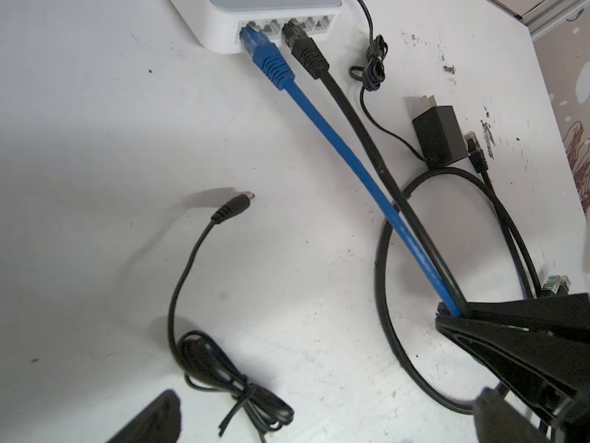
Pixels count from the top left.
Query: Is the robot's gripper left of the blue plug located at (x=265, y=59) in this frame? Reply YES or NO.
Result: NO
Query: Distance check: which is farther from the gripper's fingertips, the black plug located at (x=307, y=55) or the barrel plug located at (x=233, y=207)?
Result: the black plug
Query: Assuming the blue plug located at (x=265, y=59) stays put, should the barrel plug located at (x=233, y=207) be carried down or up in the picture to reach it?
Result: up
